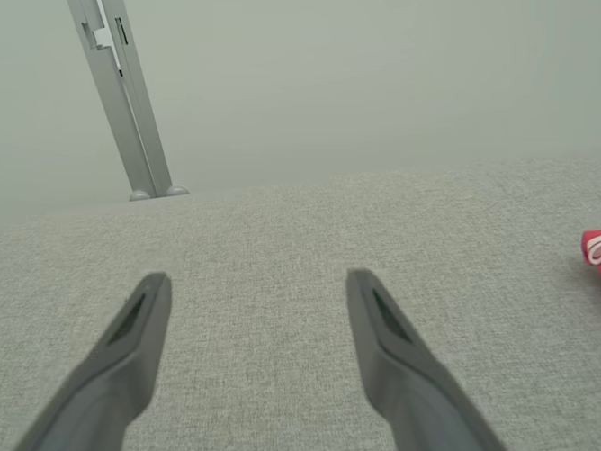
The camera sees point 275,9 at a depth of 23.9 inches.
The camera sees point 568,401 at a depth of 8.1 inches.
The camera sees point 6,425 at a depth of 8.0 inches.
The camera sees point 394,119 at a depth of 27.5 inches.
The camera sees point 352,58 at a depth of 25.6 inches.
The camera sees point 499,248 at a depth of 11.9 inches.
